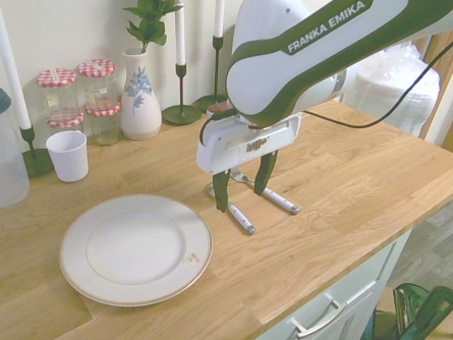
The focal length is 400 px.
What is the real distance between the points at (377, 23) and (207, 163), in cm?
30.8
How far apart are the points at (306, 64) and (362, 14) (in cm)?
6.6
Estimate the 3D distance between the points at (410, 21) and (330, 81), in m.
0.142
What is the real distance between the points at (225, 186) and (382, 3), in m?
0.376
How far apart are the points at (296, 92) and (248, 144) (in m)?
0.217
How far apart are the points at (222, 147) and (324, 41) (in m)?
0.247
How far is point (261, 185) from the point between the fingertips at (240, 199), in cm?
4.5
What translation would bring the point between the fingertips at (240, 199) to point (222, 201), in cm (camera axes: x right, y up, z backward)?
-3.8, -0.2, 3.8
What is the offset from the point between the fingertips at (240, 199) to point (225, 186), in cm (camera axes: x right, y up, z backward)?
-3.6, 2.3, 6.2
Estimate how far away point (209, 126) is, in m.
0.584
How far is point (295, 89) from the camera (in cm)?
41.5
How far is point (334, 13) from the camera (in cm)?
36.4
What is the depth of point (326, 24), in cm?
37.1
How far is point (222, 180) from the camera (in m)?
0.653
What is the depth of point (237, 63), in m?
0.453
